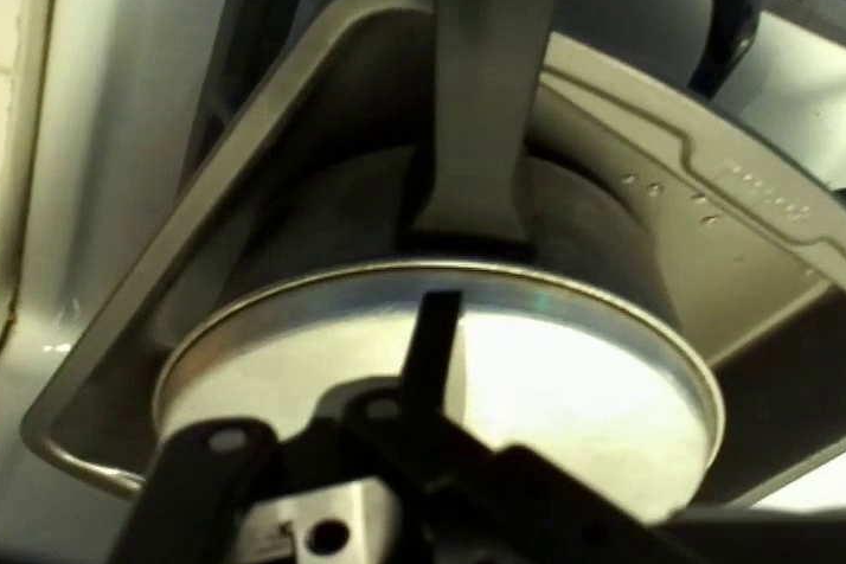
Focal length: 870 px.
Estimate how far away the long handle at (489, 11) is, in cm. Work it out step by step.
True size ≈ 2.1 cm
Edges: (435, 6), (552, 17)
Size in pixels = sqrt((552 - 435)^2 + (17 - 6)^2) = 118 px
Depth = focal length * true size / size in pixels = 870 * 2.1 / 118 = 15.5 cm
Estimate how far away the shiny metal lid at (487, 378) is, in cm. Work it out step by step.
True size ≈ 14.0 cm
Edges: (196, 330), (723, 417)
Size in pixels = sqrt((723 - 196)^2 + (417 - 330)^2) = 534 px
Depth = focal length * true size / size in pixels = 870 * 14.0 / 534 = 22.8 cm
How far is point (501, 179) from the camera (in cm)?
19.1
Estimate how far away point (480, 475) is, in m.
0.092
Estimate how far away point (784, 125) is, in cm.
32.4
